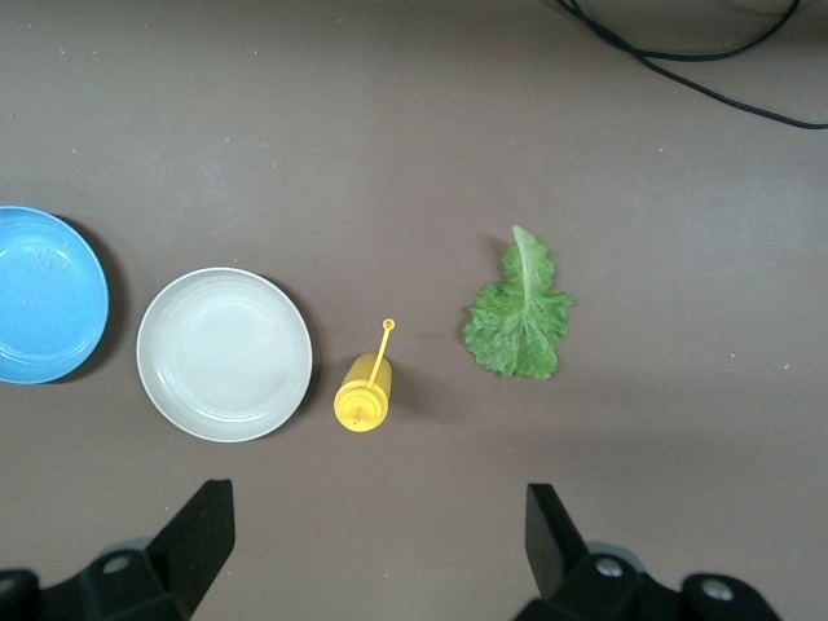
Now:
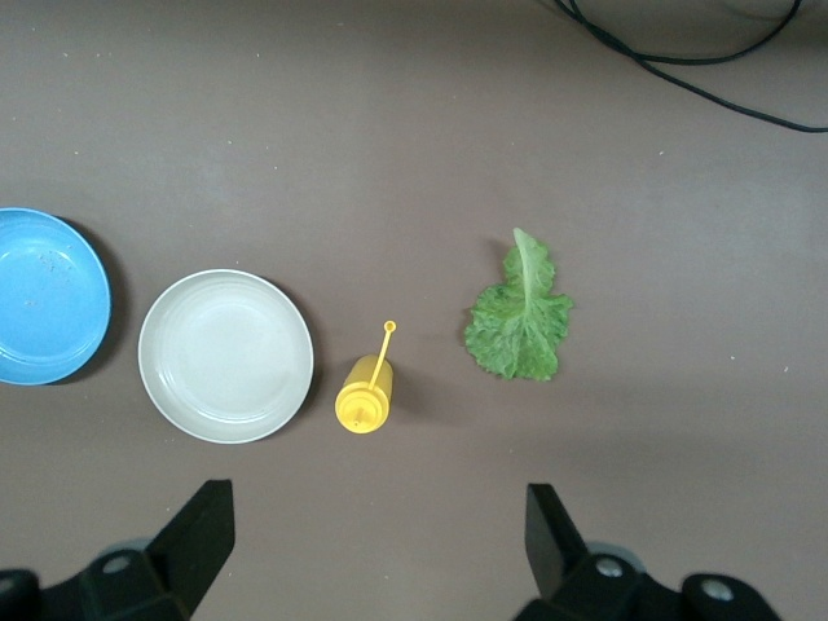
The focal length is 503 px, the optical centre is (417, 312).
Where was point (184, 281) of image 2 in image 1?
[182, 279]
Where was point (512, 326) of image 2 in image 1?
[512, 324]
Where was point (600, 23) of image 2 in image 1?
[600, 20]
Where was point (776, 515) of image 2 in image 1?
[776, 513]
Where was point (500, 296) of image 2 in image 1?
[499, 294]
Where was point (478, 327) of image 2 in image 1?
[477, 325]
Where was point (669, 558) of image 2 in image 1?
[669, 558]
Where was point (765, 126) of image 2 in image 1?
[765, 122]
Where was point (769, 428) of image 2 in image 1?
[769, 426]
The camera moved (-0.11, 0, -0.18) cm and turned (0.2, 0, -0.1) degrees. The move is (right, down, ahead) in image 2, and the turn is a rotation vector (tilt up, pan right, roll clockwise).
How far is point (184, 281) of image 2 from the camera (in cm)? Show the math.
Same point in image 1: (182, 279)
Lens distortion: small
Corrected for the turn = (182, 279) rotated by (-0.2, 0, 0.1) degrees = (182, 280)
Shift in x = 182 − 184 = -2 px, too small to triangulate
Estimated depth ≈ 55.0 cm
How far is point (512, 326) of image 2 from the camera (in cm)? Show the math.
Same point in image 1: (512, 324)
Lens distortion: small
Corrected for the turn = (512, 324) rotated by (-0.2, 0, 0.1) degrees = (512, 326)
Shift in x = 512 − 512 = 0 px, too small to triangulate
Estimated depth ≈ 55.7 cm
